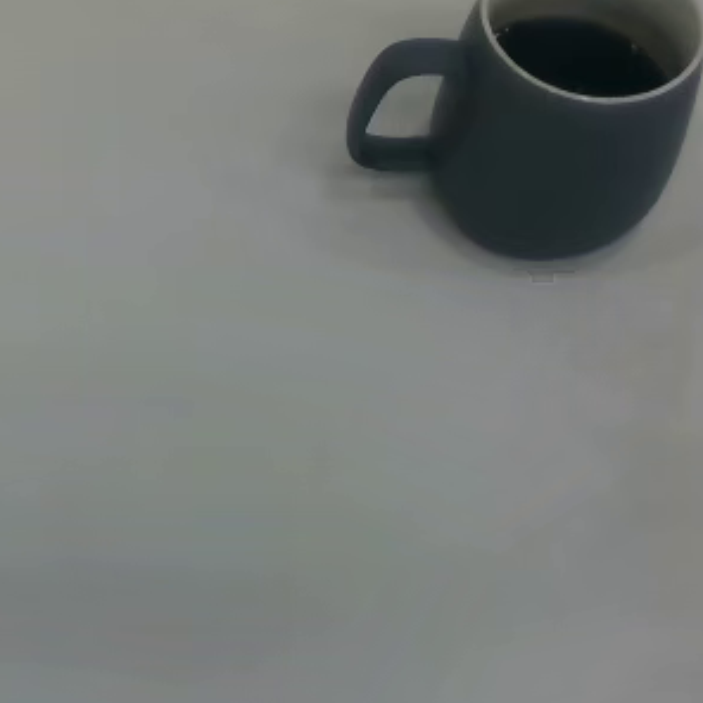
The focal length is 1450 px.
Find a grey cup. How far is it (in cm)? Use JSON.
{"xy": [573, 141], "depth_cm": 53.0}
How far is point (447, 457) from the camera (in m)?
0.56
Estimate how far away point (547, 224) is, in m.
0.57
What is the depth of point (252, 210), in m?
0.60
